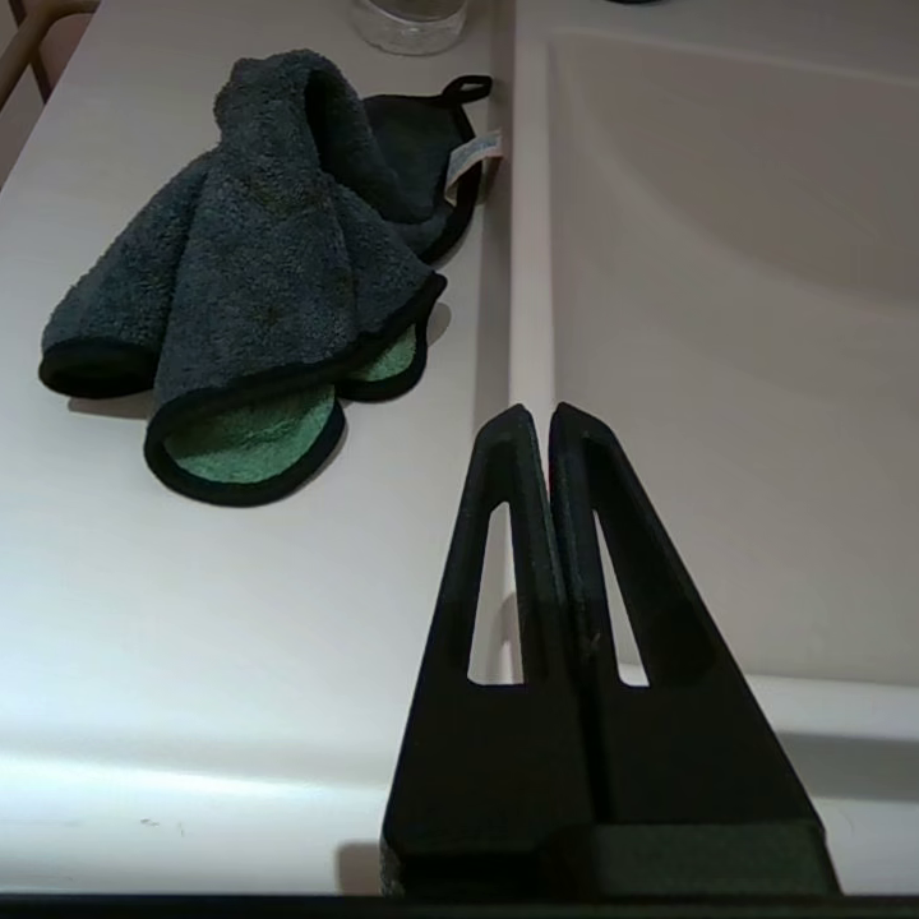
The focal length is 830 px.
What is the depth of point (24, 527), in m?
0.300
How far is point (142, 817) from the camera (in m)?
0.247
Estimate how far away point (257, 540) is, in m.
0.309
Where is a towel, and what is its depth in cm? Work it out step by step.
Position in the image: (262, 269)
Opposite edges: (178, 172), (427, 355)
Size in pixels = sqrt((427 - 178)^2 + (355 - 172)^2) = 309 px
True size: about 11.9 cm
Distance from the camera = focal length * true size / size in pixels = 830 * 11.9 / 309 = 32.0 cm
